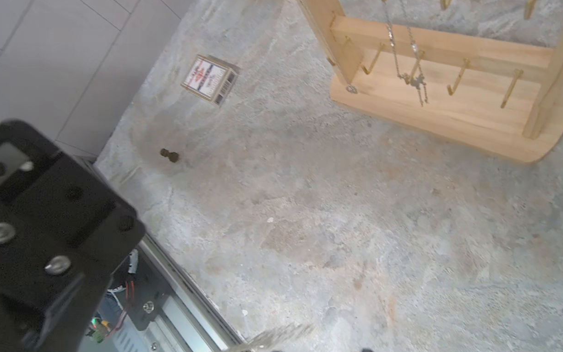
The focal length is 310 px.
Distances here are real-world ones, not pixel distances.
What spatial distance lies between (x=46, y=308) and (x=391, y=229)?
289 millimetres

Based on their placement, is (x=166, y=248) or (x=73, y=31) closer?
(x=166, y=248)

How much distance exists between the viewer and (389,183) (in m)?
0.341

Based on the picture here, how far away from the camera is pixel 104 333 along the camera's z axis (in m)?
0.489

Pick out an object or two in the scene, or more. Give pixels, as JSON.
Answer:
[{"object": "pendant", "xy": [417, 81]}]

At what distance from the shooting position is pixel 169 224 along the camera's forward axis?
0.507m

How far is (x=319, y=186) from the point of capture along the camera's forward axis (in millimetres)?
387

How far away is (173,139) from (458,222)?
463mm

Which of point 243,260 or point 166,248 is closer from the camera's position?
point 243,260

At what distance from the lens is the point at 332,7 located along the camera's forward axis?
1.031 ft

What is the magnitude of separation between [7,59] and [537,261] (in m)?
0.812

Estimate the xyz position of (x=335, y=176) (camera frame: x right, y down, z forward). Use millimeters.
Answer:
(69, 2, 379)

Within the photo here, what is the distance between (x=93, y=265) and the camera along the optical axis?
0.147 meters

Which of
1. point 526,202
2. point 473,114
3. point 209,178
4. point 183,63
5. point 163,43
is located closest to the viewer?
point 526,202

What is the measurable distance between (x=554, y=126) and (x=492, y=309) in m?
0.171

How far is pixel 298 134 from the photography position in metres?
0.426

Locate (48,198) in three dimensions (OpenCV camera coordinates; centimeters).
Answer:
(-10.0, 0.9, 14.8)

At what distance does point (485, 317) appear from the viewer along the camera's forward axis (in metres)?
0.259
